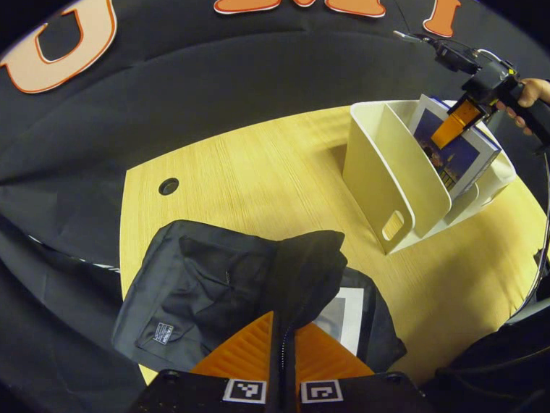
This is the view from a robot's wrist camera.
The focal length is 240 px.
(1) Does the spot at (328, 138) sit beyond the 990 mm mark from the camera? Return a boolean.
Solution: False
(2) From the camera's point of view, is the spot at (182, 346) or the spot at (150, 258) farther away? Reply in plain English.
Solution: When the spot at (150, 258) and the spot at (182, 346) are compared by camera distance, the farther is the spot at (150, 258).
(3) If I drew a straight line from the spot at (369, 322) to the spot at (328, 138), how long would it be? A rough figure will do. Reply in plain English.
Solution: The actual distance between the spot at (369, 322) and the spot at (328, 138) is close to 475 mm.
(4) distance from camera to the spot at (369, 322)? A rough figure will do. Reply in plain English.
Solution: The z-distance from the camera to the spot at (369, 322) is 290 mm.
(5) Which is nearer in depth, the spot at (344, 114) or the spot at (189, 100)? Reply in plain English.
Solution: In this photo, of the spot at (344, 114) and the spot at (189, 100), the one closer to the camera is the spot at (189, 100).
